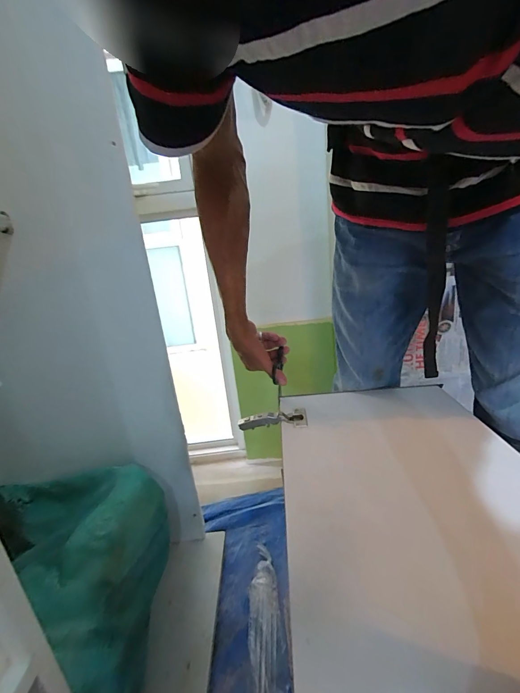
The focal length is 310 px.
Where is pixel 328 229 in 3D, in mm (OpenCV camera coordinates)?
(210, -361, 948)

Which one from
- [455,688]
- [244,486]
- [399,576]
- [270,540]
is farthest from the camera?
[244,486]

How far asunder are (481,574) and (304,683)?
17.1 cm

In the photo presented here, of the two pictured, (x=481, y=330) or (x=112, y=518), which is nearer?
(x=481, y=330)

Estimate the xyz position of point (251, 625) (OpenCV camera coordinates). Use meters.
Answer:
(-0.017, 0.583, 0.640)

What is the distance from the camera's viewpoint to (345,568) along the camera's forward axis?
0.960 ft

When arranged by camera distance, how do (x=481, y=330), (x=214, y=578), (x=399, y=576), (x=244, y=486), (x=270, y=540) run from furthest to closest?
(x=244, y=486) → (x=270, y=540) → (x=214, y=578) → (x=481, y=330) → (x=399, y=576)

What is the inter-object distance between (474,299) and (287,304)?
0.534m

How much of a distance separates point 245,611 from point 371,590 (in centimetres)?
55.4

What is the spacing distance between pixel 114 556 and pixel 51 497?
28.7cm

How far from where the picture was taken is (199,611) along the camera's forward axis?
2.215ft

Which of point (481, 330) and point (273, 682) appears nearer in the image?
point (481, 330)

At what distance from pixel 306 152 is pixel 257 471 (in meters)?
1.053

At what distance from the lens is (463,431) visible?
18.00 inches

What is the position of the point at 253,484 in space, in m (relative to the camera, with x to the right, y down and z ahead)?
(-0.024, 0.483, 1.074)

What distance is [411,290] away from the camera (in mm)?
540

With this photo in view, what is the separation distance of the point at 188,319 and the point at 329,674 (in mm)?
2591

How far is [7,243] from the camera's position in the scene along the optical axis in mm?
625

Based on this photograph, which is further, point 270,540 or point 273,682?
point 270,540

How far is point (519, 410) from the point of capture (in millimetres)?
462

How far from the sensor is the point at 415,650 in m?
0.230

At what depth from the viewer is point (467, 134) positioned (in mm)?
249

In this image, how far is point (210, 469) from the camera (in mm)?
1132
